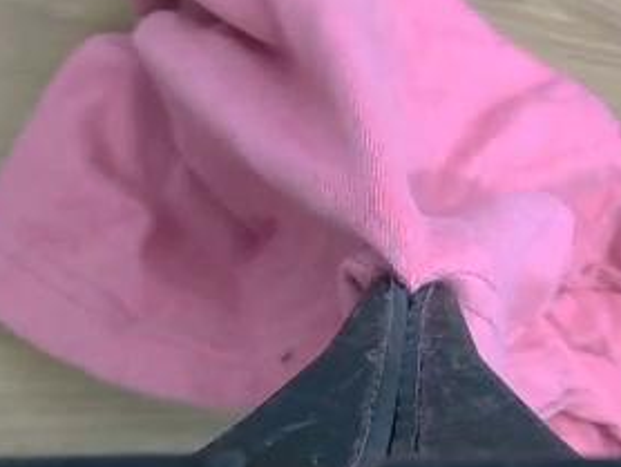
Input: Say the depth of the surface at x=311, y=405. I need it in cm. Tell me briefly.
Output: Roughly 9.3 cm.
Input: What's the camera depth reading for the surface at x=77, y=12? I need it in cm. Tell me briefly.
Output: About 30.9 cm from the camera.
Input: is the surface at x=566, y=45 closer than 30 cm to the camera
Output: No
